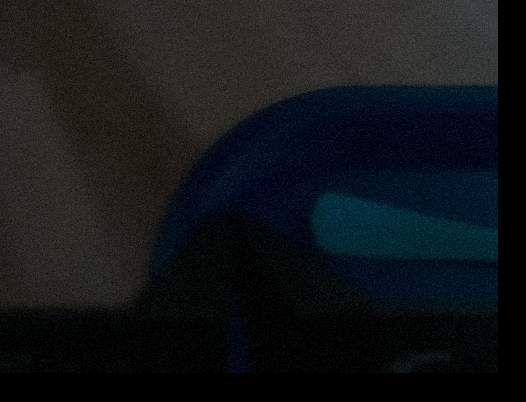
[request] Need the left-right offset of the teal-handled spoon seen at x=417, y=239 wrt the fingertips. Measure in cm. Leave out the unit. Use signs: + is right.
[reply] +5.6
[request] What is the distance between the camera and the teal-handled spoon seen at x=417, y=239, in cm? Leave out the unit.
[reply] 11.7
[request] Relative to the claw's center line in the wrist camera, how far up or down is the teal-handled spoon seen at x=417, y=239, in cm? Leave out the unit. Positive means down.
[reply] +0.9
